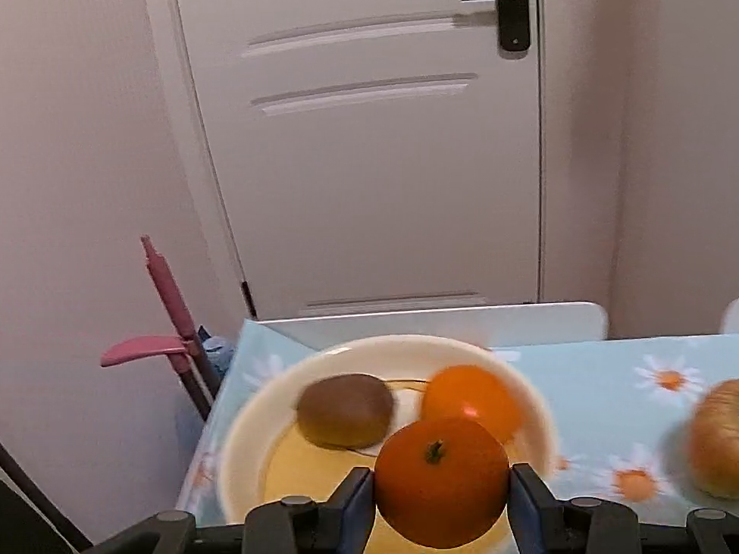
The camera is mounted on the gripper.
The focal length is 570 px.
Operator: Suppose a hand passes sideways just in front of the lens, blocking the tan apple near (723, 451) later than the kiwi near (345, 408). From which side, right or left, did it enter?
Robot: left
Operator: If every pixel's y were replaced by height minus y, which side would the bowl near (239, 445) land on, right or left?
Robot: left
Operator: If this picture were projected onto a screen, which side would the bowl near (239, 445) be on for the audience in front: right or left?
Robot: left
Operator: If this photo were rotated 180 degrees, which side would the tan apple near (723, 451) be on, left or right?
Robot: left
